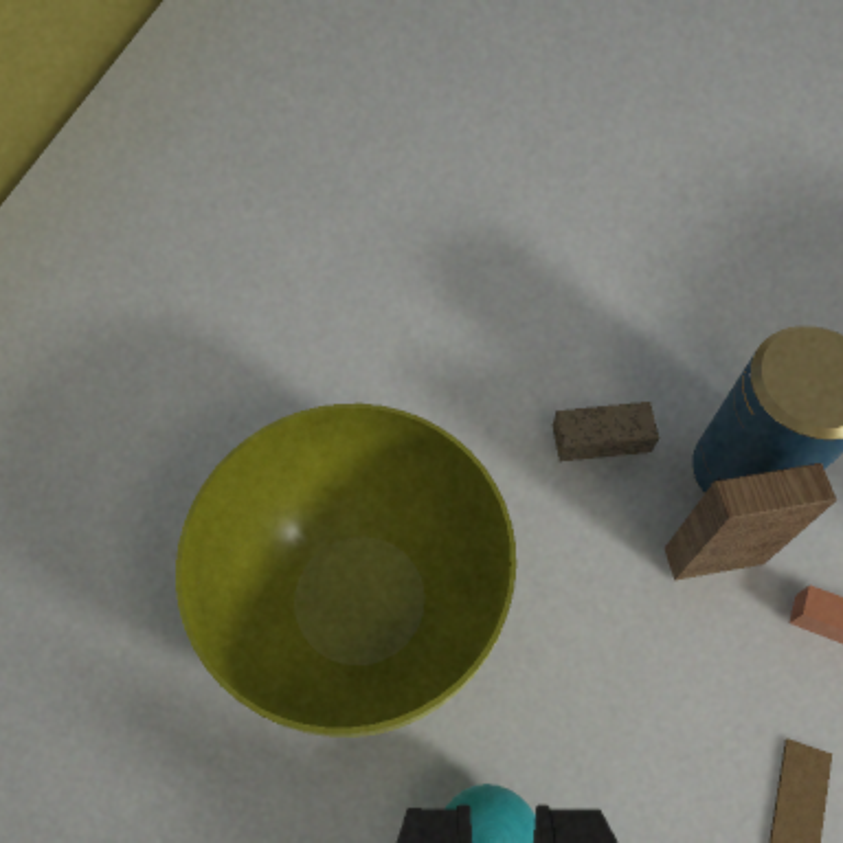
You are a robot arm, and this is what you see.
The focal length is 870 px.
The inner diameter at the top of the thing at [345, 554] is 0.166 m.
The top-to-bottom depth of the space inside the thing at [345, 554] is 0.087 m.
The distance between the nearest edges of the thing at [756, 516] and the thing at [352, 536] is 0.101 m.
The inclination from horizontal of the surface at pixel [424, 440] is 85°.
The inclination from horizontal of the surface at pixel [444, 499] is 59°.
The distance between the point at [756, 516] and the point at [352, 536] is 0.232 m.
